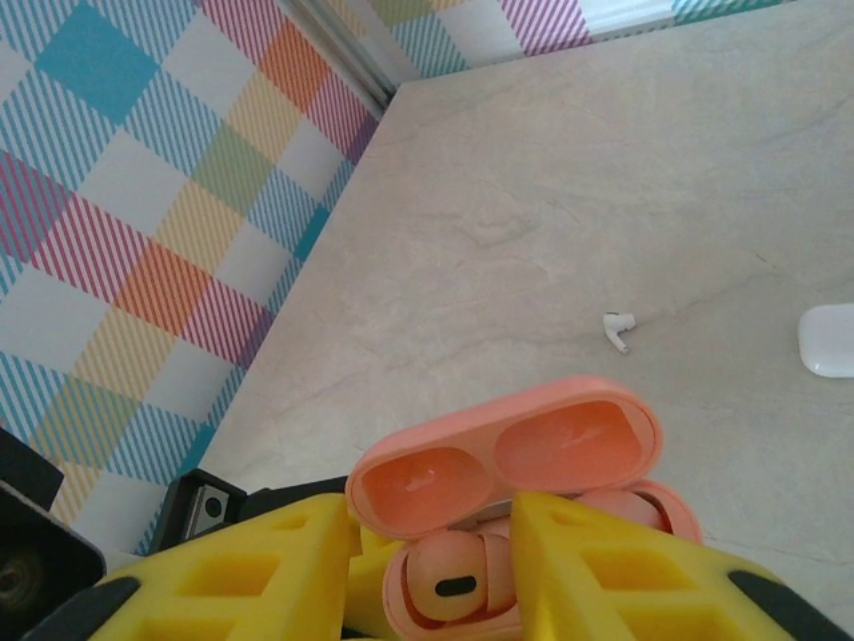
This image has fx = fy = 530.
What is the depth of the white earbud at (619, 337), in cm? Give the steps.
True size ≈ 2.8 cm
Endpoints: (619, 314), (619, 351)
Size in the image = 351 - 314 = 37 px
Distance = focal length * true size / size in the image = 530 * 2.8 / 37 = 40.1 cm
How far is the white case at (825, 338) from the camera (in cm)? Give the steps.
True size ≈ 4.4 cm
Endpoints: (825, 305), (825, 377)
Size in the image = 377 - 305 = 72 px
Distance = focal length * true size / size in the image = 530 * 4.4 / 72 = 32.4 cm
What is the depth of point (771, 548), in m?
0.29
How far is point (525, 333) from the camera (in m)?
0.45
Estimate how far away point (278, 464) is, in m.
0.55
